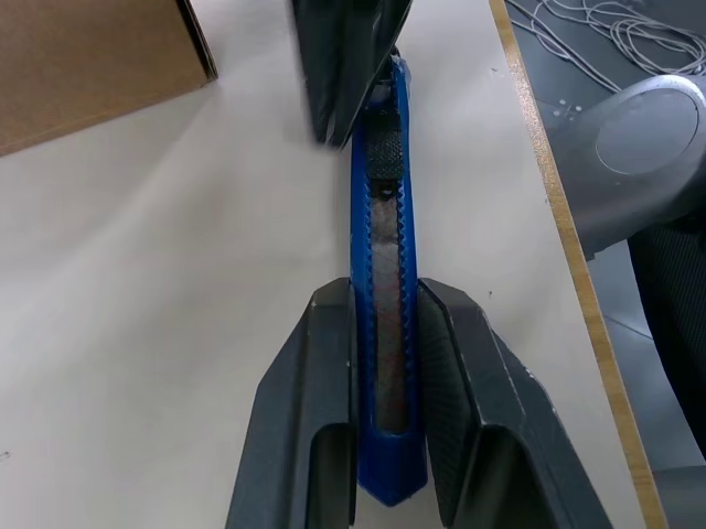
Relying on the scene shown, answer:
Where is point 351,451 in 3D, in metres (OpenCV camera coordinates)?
(0.000, 0.027, 0.063)

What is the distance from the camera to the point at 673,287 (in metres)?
0.298

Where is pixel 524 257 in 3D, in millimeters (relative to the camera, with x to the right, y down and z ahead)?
(46, -2, 116)

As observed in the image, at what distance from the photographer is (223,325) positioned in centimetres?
11.5

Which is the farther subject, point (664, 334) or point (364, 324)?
point (664, 334)

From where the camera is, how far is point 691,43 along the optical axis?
3.302 ft

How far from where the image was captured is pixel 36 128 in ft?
0.465

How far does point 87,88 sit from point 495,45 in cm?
13.8

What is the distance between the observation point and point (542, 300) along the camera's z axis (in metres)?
0.111

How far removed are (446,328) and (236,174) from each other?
3.60 inches

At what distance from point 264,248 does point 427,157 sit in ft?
0.184

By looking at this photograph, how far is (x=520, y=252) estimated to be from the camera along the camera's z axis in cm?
11.7

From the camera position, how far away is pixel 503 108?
5.46 inches

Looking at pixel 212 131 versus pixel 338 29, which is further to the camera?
pixel 212 131

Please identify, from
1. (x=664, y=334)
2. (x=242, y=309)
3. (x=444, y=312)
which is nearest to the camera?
(x=444, y=312)

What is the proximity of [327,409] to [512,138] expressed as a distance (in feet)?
0.352

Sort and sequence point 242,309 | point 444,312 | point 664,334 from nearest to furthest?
point 444,312 < point 242,309 < point 664,334

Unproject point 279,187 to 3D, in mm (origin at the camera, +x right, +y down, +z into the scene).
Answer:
(-22, -24, 132)

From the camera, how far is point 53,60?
12.9 cm

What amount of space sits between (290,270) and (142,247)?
48mm

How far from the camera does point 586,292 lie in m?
0.111

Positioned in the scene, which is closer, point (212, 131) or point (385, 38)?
point (385, 38)
